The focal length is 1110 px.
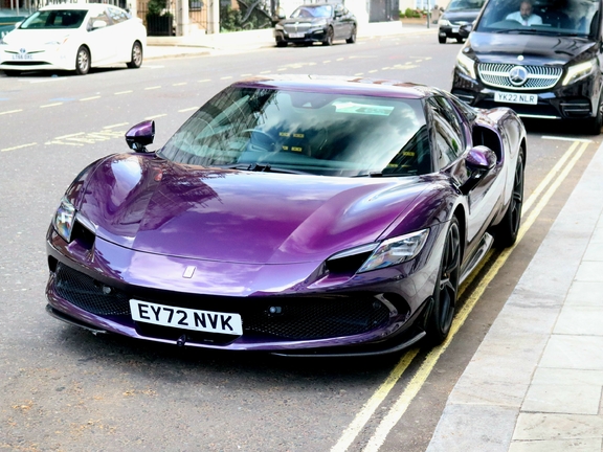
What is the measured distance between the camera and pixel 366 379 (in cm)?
524

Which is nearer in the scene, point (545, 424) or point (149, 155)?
point (545, 424)

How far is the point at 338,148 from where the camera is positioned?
6152 millimetres

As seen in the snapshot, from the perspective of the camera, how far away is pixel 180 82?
70.7 feet

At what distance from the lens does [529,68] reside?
48.4ft

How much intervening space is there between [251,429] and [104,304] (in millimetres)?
1095

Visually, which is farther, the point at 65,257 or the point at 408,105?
the point at 408,105

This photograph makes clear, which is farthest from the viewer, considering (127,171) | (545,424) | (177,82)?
(177,82)

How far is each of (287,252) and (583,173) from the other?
7521mm

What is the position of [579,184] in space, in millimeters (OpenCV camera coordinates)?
(2770, -412, 11010)

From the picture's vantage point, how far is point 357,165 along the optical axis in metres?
6.03

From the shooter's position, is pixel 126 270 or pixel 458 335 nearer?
pixel 126 270

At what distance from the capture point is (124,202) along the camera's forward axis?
18.2 ft

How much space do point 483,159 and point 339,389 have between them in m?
1.93

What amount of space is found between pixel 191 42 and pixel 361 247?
33.4m

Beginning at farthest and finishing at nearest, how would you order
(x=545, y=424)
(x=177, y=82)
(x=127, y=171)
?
(x=177, y=82) > (x=127, y=171) > (x=545, y=424)

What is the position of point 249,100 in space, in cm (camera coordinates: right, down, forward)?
(-31, -75, 665)

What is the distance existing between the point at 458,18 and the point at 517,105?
27.2 meters

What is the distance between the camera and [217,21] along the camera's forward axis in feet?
138

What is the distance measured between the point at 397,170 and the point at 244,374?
59.7 inches

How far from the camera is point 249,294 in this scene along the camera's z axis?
4895 millimetres

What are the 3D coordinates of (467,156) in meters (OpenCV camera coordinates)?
(0.97, -0.41, 6.44)

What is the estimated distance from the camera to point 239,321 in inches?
195
